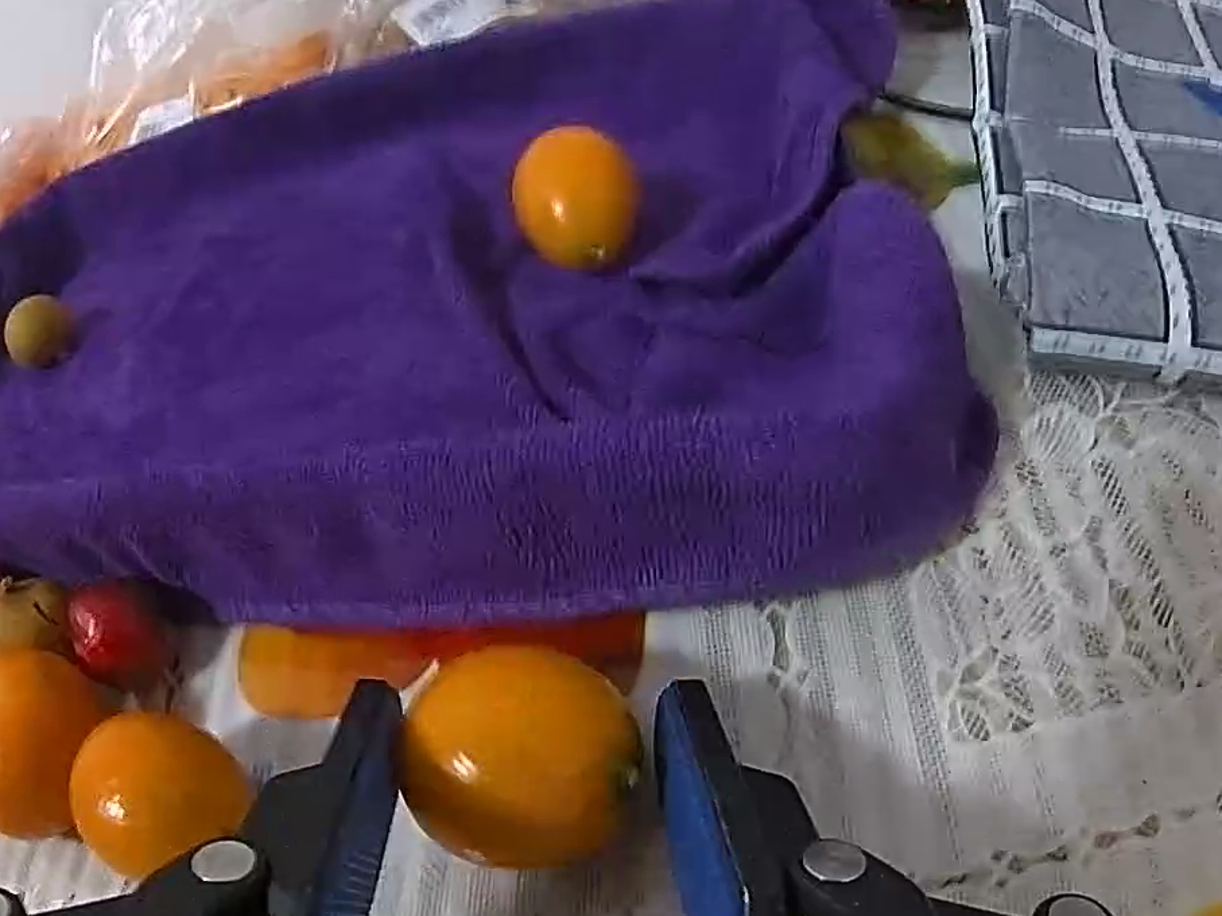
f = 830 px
Q1. Rebuilding this photo as paper cutout layers, should the small red fruit @ (115,632) be placed in front of the orange @ (519,759)?
A1. no

Q2. Which half of the photo could you skip when looking for the small red fruit @ (115,632), left or right?
A2. right

Q3. If the orange @ (519,759) and the small red fruit @ (115,632) swapped places, which one would move rightward in the picture, the orange @ (519,759) or the small red fruit @ (115,632)?
A3. the small red fruit

Q4. If the purple towel @ (332,400) were dragged vertically to the bottom of the photo, would the bottom-left quarter contain it?
A4. yes

Q5. Would a camera move just long enough to touch the orange @ (519,759) be too short to touch the small red fruit @ (115,632)?
A5. yes

